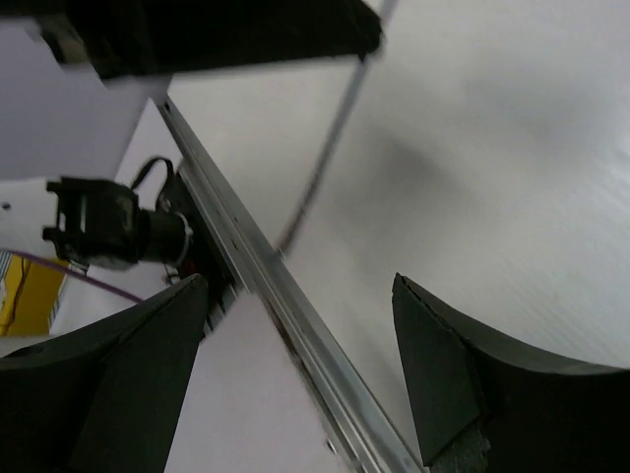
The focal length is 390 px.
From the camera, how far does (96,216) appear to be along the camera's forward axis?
0.37 m

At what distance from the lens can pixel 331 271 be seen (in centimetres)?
31.9

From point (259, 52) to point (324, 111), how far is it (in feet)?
0.73

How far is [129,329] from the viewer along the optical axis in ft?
0.30

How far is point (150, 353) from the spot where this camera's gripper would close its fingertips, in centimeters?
6.4

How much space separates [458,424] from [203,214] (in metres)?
0.42

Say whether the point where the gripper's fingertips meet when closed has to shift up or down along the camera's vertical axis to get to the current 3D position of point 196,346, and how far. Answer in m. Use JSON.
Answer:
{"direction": "down", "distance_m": 0.021}

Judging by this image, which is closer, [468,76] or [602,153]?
[602,153]

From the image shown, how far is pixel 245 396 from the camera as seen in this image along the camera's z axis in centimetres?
36.5

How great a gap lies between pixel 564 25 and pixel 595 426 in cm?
25.2

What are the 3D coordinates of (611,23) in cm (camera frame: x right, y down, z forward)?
(15.8, -11.7, 20.4)

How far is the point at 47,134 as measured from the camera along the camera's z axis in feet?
1.96

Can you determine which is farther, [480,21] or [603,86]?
[480,21]

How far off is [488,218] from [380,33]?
0.14 m

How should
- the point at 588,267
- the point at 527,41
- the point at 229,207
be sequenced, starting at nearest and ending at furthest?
the point at 588,267
the point at 527,41
the point at 229,207

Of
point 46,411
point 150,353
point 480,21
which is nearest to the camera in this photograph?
point 46,411

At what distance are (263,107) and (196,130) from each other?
14.5 centimetres

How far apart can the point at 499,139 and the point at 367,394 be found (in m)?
0.20

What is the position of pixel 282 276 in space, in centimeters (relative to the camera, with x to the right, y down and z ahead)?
(-3.1, 3.2, 36.1)

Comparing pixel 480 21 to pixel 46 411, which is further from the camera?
pixel 480 21

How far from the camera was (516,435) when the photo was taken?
0.06m

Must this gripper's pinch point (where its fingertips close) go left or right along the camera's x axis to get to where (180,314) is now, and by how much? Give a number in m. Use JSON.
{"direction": "left", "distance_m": 0.036}

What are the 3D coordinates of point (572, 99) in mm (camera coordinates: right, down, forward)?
(143, -80, 212)

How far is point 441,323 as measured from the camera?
0.10 meters

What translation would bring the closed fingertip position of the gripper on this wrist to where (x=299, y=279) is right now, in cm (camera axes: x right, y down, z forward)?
(-0.7, 1.6, 19.4)

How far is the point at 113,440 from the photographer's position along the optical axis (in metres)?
0.08

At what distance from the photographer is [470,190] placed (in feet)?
0.81
